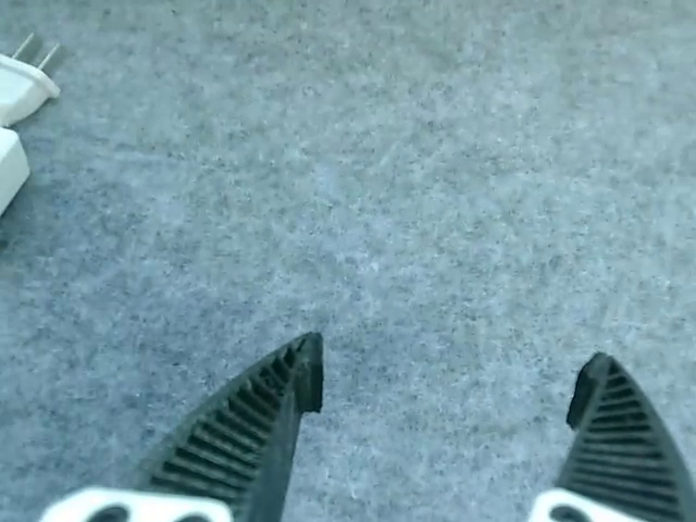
i need the depth for the spot at pixel (550,276)
No need to be exact. Use a full sentence.
=> The scene depth at the spot at pixel (550,276) is 18 cm.
Depth to the spot at pixel (455,57), please. No need to be exact. Use a full sentence.
=> The camera is separated from the spot at pixel (455,57) by 22 cm.
Estimate how far from the lens the spot at pixel (328,28) is. No need to be exact. Use a full sentence.
=> The spot at pixel (328,28) is at a depth of 22 cm.
Can you tell how far the spot at pixel (532,335) is from the camera? No need to be exact. Use a full sentence.
=> The spot at pixel (532,335) lies at roughly 17 cm from the camera.
what depth is the spot at pixel (103,230) at
No need to be exact. Use a full sentence.
=> Seen from the camera, the spot at pixel (103,230) lies at a depth of 18 cm.
Estimate how far from the lens the spot at pixel (120,147) is. No need to be exact. Use a full sentence.
=> In this image, the depth of the spot at pixel (120,147) is roughly 19 cm.
I'd like the distance from the camera to the spot at pixel (161,249). No need to be exact. Use a full sentence.
=> The spot at pixel (161,249) lies at roughly 17 cm from the camera.
